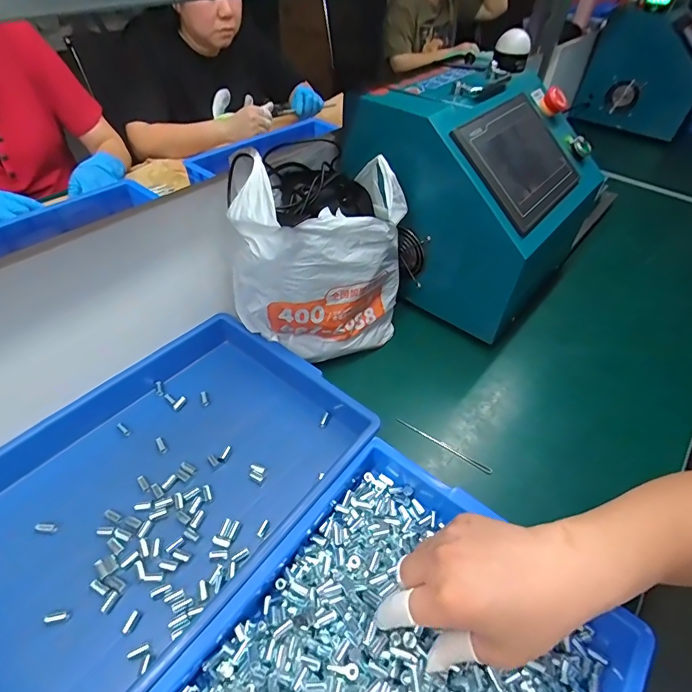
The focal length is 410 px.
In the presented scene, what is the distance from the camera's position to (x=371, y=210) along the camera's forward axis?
0.59 meters

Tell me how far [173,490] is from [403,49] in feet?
6.44

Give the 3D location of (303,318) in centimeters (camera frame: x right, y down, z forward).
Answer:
(-5.2, -3.4, 50.2)

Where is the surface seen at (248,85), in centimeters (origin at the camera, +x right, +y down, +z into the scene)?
(-28.3, -75.6, 119.7)

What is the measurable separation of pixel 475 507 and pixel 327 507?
0.15m

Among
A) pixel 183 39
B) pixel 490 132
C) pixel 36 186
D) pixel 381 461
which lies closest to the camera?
pixel 381 461

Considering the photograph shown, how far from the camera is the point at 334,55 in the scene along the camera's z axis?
2.04m

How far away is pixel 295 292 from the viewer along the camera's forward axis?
47.3 centimetres

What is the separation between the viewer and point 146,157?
1.01 m

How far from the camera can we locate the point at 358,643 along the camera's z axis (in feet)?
1.08

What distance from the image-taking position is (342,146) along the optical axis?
0.58 m

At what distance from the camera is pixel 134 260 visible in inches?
28.26

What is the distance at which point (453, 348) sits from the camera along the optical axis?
0.62 m

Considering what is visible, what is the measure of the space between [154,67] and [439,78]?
2.792ft

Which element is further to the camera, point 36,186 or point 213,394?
point 36,186

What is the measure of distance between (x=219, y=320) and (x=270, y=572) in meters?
0.33

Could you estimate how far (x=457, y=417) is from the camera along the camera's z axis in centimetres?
53.1

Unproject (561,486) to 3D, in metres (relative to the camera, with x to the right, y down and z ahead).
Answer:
(0.243, 0.158, 0.465)

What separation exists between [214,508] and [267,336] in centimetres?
22.0

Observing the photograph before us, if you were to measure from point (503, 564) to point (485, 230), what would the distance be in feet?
1.21

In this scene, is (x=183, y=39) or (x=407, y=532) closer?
(x=407, y=532)

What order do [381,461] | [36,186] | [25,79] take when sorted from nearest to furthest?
[381,461] → [25,79] → [36,186]

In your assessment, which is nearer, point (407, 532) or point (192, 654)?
point (192, 654)
